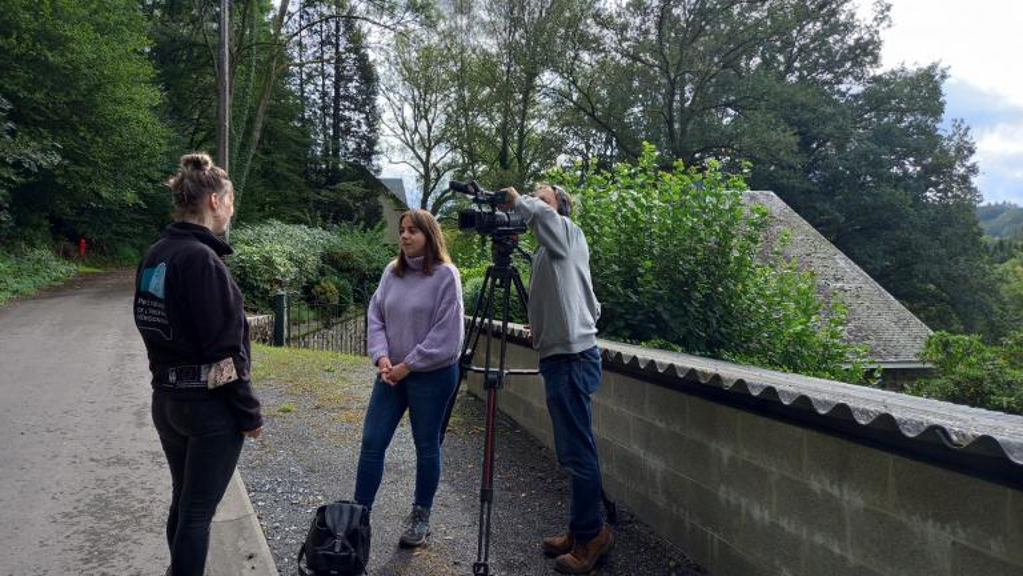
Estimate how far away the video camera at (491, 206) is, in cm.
334.9
